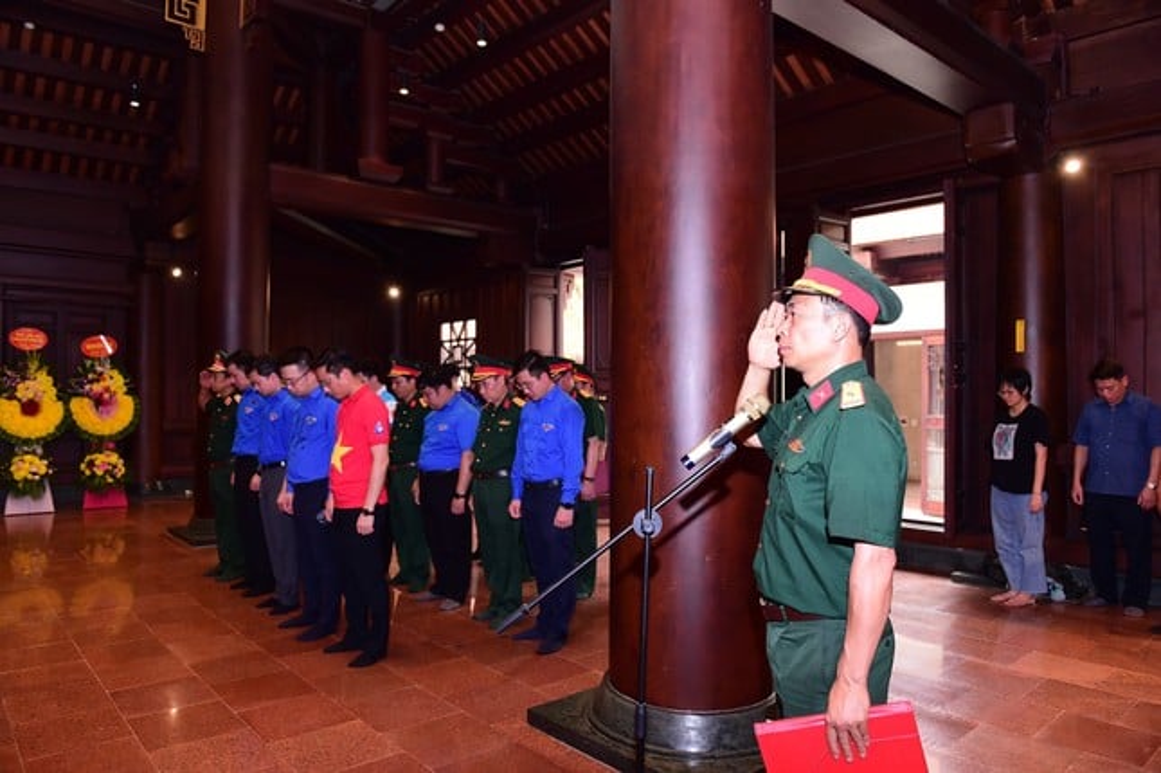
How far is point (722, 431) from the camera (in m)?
1.832
